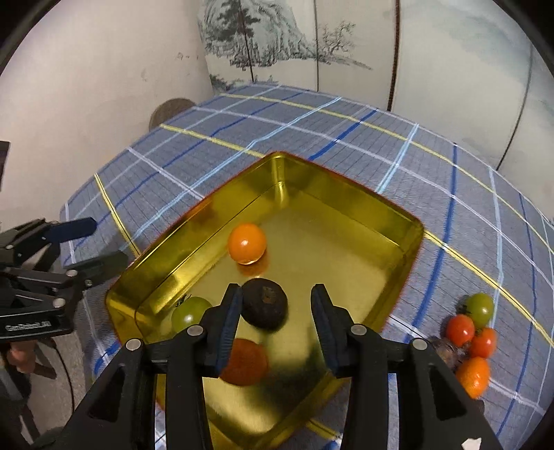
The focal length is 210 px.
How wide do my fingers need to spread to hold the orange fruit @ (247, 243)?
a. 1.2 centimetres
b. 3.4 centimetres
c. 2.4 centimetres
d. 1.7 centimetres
b
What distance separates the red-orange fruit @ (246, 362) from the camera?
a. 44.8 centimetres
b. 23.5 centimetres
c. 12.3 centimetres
c
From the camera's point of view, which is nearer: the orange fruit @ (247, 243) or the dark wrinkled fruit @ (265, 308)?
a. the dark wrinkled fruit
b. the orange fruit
a
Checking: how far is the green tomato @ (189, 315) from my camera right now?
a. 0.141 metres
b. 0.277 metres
a
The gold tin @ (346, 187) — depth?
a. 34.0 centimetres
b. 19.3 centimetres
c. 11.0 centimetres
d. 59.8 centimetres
b
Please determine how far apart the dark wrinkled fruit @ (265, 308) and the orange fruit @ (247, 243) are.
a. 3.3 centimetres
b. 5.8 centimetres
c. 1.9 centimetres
b
